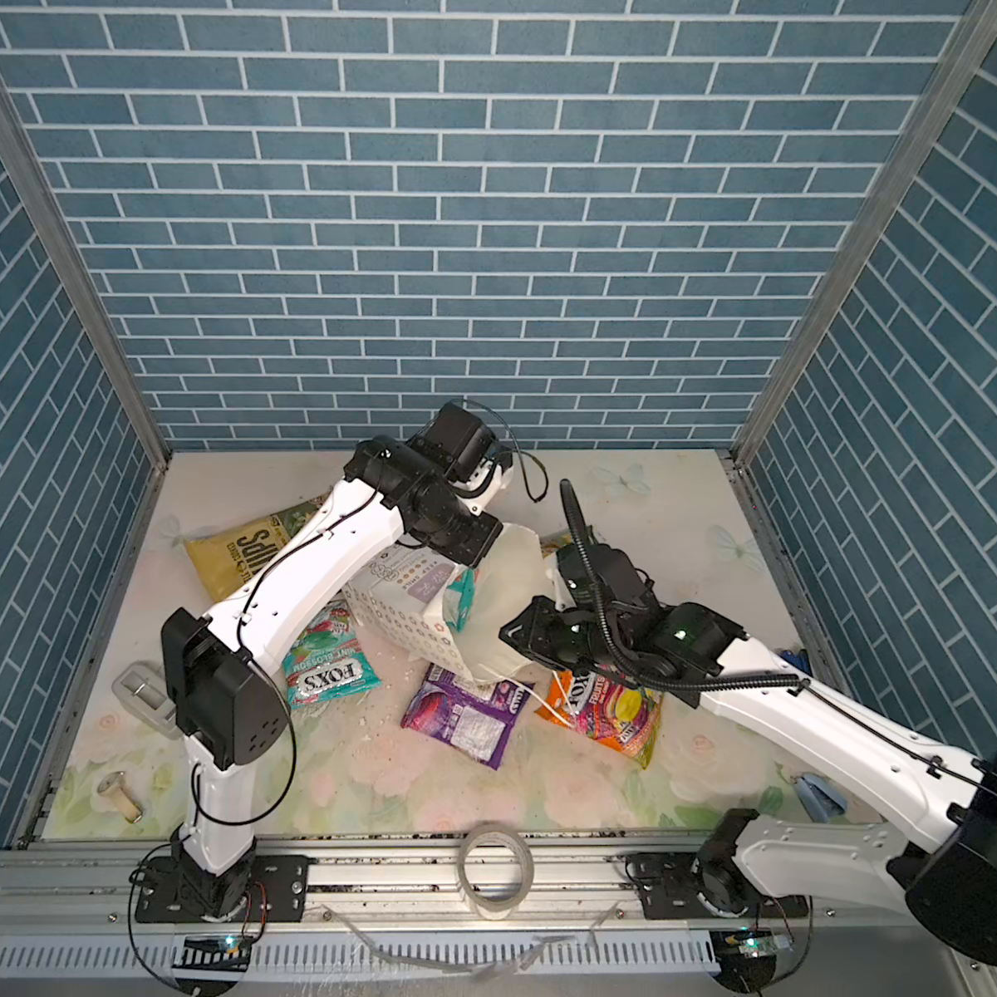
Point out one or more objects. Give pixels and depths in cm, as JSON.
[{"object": "clear tape roll", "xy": [488, 910], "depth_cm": 72.0}, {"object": "small beige spool", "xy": [111, 784], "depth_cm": 81.5}]
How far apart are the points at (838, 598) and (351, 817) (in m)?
0.832
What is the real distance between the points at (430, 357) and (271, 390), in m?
0.312
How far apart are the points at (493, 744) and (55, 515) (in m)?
0.729
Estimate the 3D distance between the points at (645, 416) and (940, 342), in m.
0.474
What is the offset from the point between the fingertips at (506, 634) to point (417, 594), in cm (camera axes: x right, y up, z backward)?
-11.4, 4.6, -3.3
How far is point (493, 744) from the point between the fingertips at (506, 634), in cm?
17.8
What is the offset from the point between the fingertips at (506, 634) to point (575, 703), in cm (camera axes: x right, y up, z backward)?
11.1, -11.9, -9.9
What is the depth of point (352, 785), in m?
0.838
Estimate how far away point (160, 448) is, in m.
1.241
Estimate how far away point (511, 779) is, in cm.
84.1
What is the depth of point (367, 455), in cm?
56.2
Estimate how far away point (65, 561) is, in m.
0.952
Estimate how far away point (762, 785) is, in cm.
84.0
